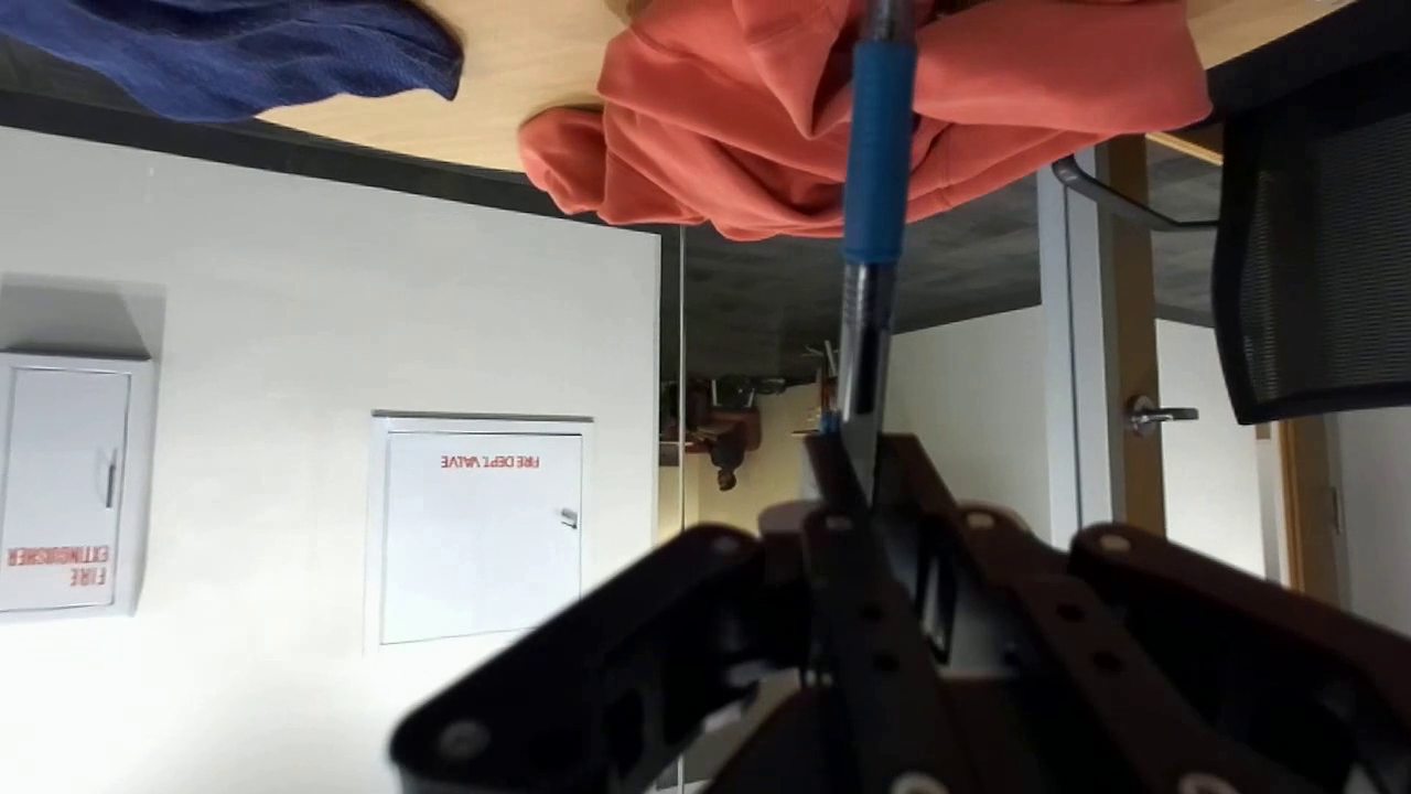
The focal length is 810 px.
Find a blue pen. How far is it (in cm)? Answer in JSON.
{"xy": [884, 56], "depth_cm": 15.0}
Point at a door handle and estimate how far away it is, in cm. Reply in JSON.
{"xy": [1149, 415], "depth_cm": 168.3}
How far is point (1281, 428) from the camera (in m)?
2.237
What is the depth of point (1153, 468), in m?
1.729
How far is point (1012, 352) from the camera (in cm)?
445.9
